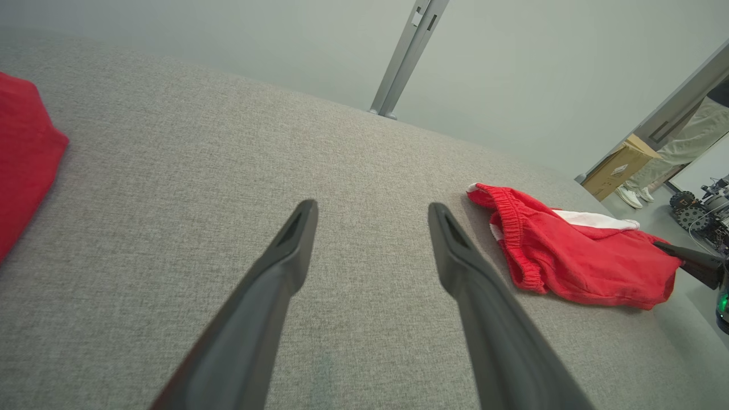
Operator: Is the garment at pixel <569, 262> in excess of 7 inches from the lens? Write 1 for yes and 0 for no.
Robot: 1
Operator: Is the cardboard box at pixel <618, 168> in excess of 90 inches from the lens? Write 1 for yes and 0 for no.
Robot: 0
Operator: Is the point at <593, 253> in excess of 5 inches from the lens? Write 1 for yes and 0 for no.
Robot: 1
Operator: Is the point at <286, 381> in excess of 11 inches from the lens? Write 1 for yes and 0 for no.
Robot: 0
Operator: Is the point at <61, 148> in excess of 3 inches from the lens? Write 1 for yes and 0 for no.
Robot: 1
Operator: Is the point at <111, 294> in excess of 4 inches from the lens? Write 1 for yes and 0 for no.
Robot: 1
